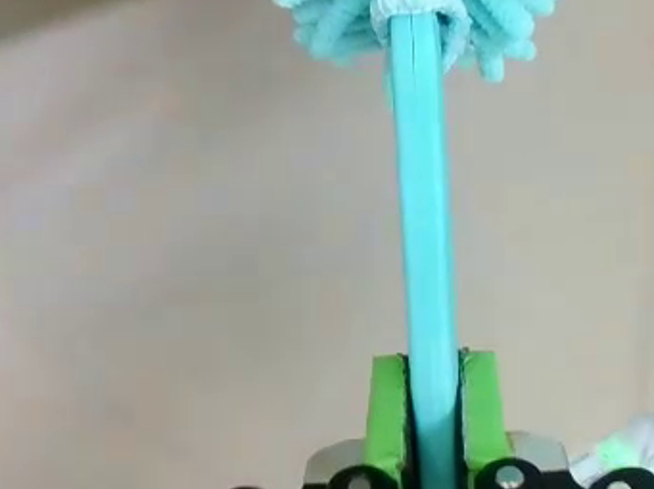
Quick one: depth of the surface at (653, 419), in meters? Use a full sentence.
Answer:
From where the picture was taken, the surface at (653, 419) is about 0.691m away.
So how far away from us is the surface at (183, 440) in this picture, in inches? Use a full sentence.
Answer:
From where the picture was taken, the surface at (183, 440) is about 17.2in away.
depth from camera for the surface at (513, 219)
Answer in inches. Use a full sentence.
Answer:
Measured from the camera, the surface at (513, 219) is 18.6in away.
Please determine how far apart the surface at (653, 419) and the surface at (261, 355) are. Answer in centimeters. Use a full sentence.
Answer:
The distance of the surface at (653, 419) from the surface at (261, 355) is about 48.3cm.
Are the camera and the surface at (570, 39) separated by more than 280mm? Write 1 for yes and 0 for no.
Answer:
1
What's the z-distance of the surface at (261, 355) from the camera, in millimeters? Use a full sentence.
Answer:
The surface at (261, 355) sits 443mm from the camera.
